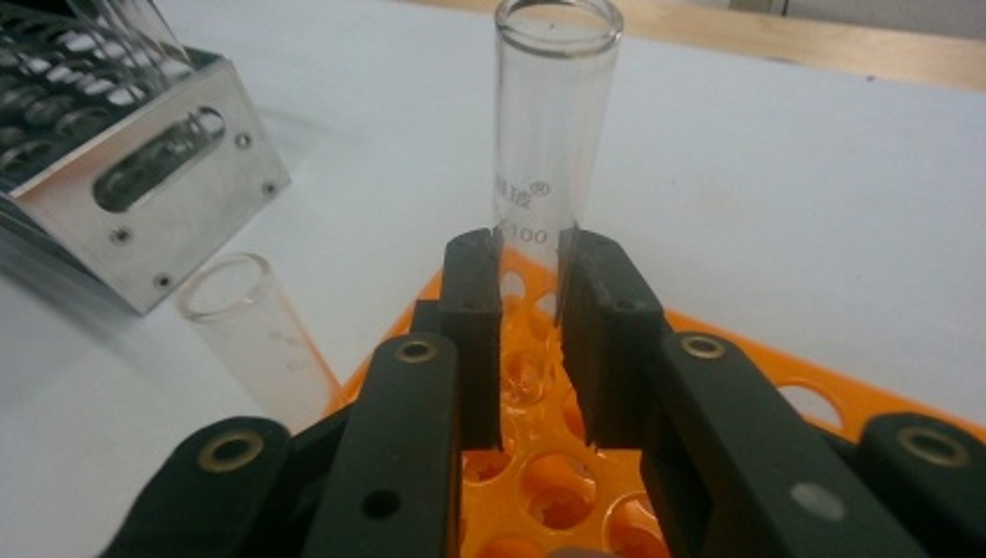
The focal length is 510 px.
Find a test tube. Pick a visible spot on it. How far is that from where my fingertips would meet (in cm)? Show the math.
Where the fingertips would meet: pixel (532, 308), depth ≈ 11.2 cm
Test tube: pixel (233, 303), depth ≈ 7.9 cm
Forward = object depth - fingertip depth = 7.9 - 11.2 = -3.3 cm
Right of the fingertips ≈ -4.9 cm
Down from the fingertips ≈ -0.3 cm
Distance = √(forward² + right² + down²) = √((-3.3)² + (-4.9)² + (-0.3)²) = 5.9 cm
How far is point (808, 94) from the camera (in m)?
0.282
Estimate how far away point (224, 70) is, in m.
0.227
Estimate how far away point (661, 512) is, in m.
0.074
